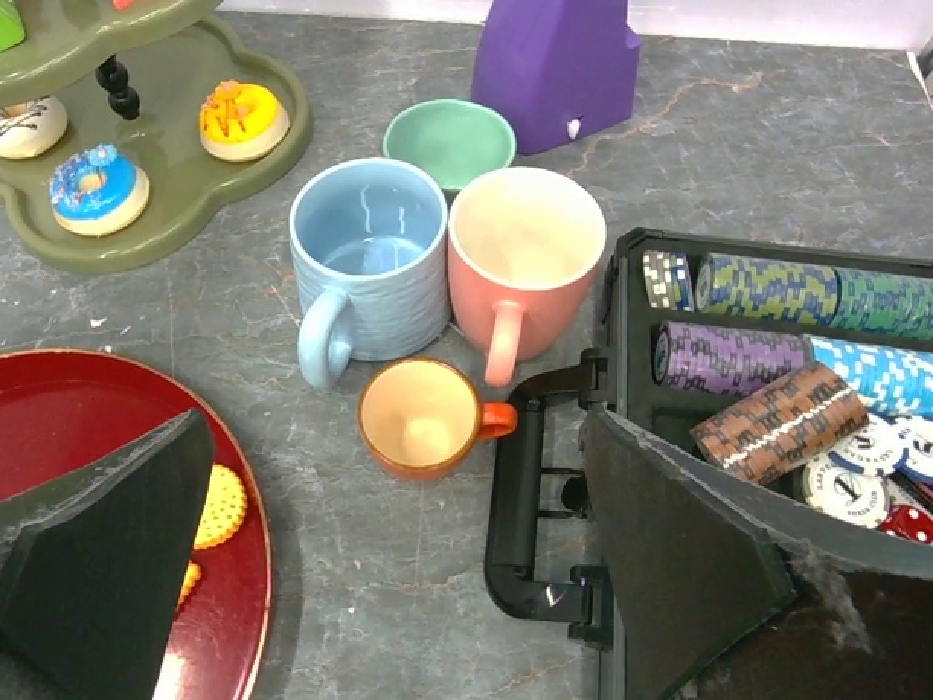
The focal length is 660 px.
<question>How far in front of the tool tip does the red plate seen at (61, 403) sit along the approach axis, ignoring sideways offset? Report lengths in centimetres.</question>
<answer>15.6 centimetres</answer>
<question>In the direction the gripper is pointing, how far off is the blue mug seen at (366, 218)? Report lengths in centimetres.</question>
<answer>25.2 centimetres</answer>
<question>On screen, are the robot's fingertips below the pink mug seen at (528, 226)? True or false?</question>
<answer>true</answer>
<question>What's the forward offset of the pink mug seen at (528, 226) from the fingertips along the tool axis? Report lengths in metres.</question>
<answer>0.205 metres</answer>
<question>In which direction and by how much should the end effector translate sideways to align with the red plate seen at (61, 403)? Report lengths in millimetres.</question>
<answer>left: 214 millimetres</answer>
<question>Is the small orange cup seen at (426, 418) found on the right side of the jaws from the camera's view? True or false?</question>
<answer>true</answer>
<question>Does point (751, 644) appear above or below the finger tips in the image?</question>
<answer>below</answer>
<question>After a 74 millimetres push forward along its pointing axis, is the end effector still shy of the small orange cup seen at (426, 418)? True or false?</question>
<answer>true</answer>
